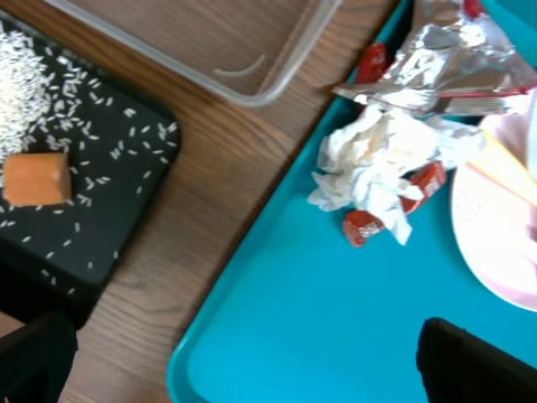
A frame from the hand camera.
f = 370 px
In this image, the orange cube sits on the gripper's left.
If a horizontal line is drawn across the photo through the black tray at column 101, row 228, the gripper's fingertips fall below it.
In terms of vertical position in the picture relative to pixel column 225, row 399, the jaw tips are further up.
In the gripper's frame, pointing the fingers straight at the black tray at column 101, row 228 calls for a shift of 0.115 metres to the left and 0.073 metres down.
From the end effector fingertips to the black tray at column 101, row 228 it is 0.223 metres.
